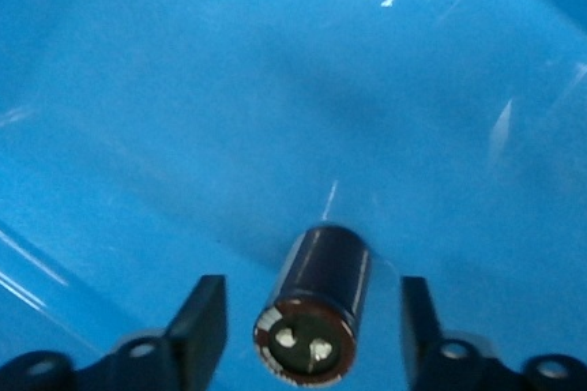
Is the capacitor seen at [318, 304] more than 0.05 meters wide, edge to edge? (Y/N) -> N
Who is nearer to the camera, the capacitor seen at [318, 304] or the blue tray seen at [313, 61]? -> capacitor
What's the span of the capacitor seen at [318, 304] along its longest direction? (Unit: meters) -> 0.053
